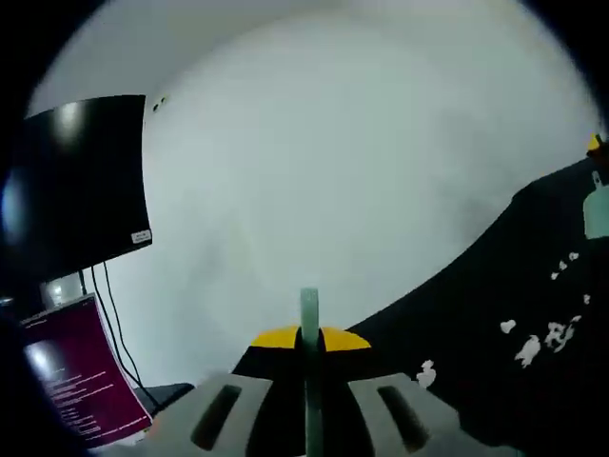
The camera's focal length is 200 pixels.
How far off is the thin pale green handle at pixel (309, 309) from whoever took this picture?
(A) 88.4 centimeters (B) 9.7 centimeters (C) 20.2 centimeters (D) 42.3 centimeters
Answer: (B) 9.7 centimeters
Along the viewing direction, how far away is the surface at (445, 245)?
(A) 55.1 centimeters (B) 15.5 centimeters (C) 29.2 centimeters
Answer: (A) 55.1 centimeters
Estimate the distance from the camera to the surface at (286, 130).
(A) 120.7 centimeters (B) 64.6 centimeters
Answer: (B) 64.6 centimeters
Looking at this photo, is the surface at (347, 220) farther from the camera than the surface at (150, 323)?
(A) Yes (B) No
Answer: (B) No
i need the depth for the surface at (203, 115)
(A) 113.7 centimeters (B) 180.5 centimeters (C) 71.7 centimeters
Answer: (C) 71.7 centimeters
